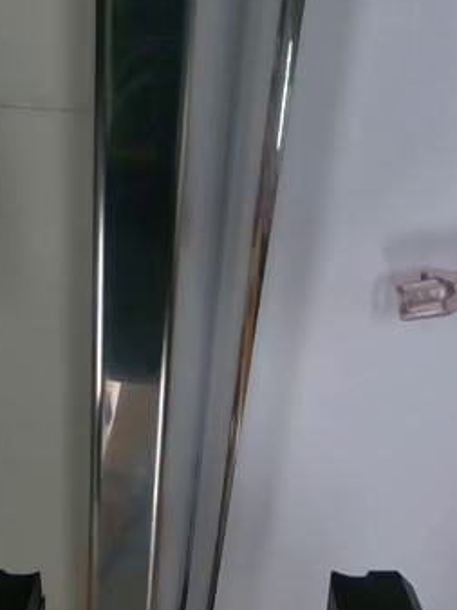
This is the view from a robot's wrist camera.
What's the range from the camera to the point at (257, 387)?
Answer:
13.9 centimetres
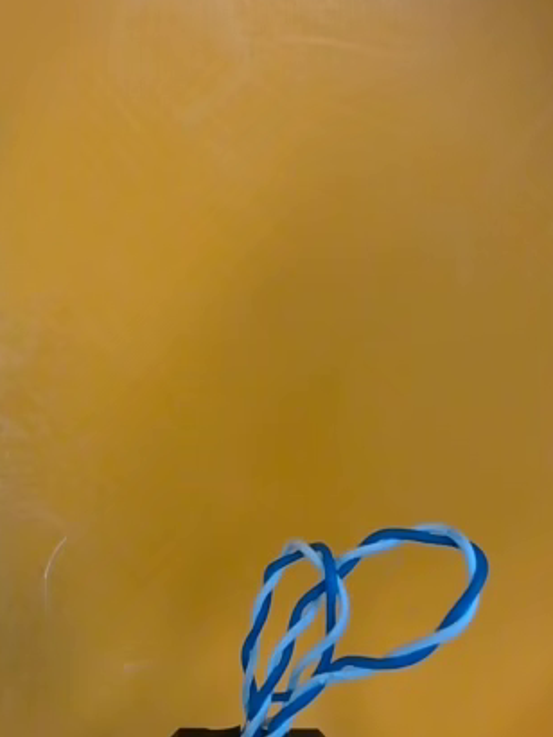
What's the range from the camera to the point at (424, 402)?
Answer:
12.8 centimetres
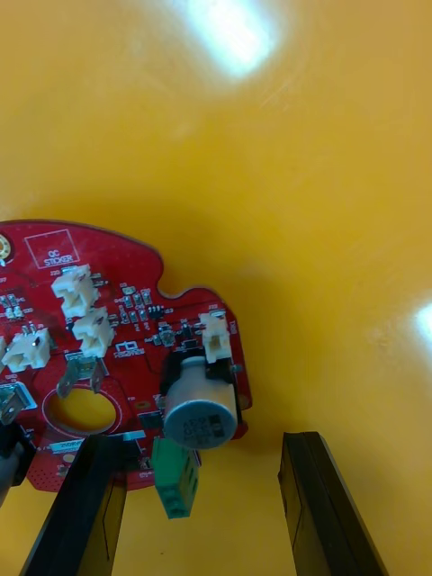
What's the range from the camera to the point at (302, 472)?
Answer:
8.5 centimetres
